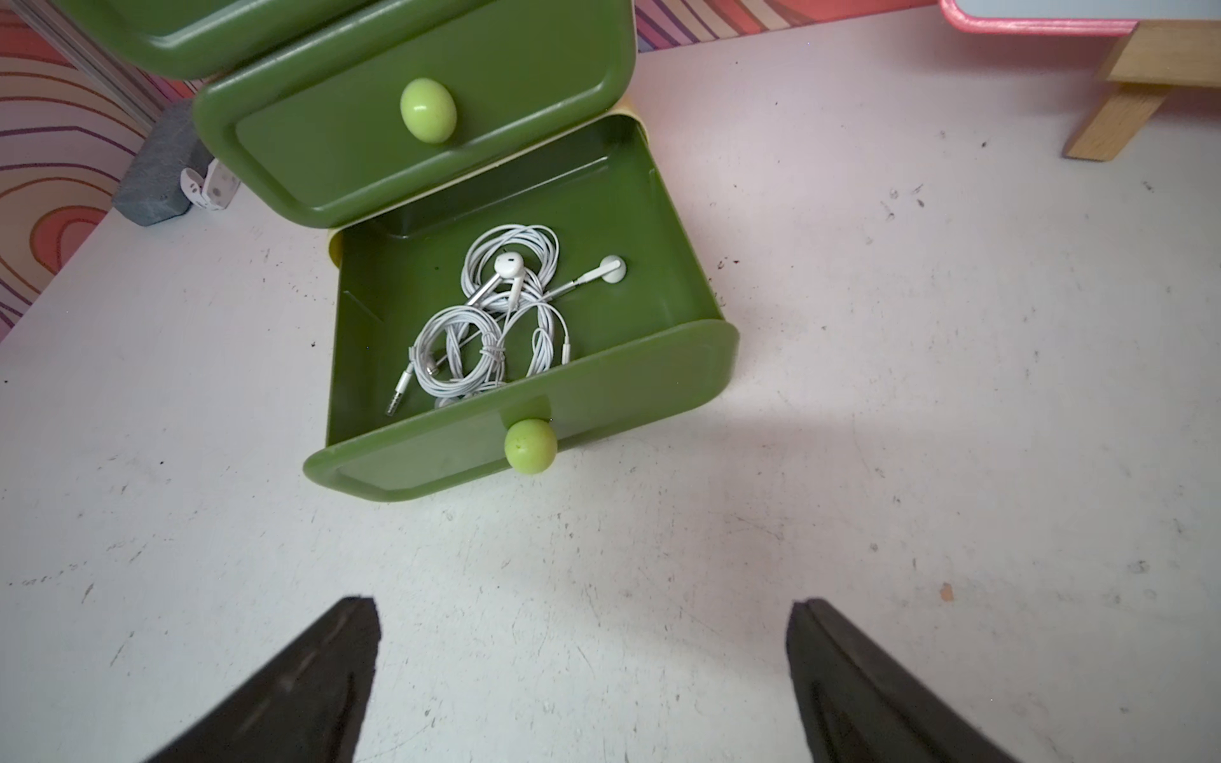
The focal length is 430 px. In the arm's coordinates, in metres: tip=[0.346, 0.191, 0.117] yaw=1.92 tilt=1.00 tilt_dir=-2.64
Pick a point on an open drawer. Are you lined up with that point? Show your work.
Open drawer: pixel (662, 376)
Spot straight below the gripper: (647, 635)
Gap right in the image ≈ 0.018 m
Gap up in the image ≈ 0.089 m
Image right, in the arm's axes = (cos(yaw), sin(yaw)) = (cos(1.92), sin(1.92)) = (-0.342, 0.940)
Image up, in the arm's axes = (-sin(yaw), cos(yaw)) = (-0.940, -0.342)
Move = gap right * image right + gap up * image up = 0.018 * (-0.342, 0.940) + 0.089 * (-0.940, -0.342) = (-0.090, -0.014) m
Goal = tip + move = (0.346, 0.191) + (-0.090, -0.014) = (0.256, 0.177) m
Distance to move = sqrt((-0.090)^2 + (-0.014)^2) = 0.091 m
Lined up (within 0.02 m)? 0.091 >= 0.02, so no
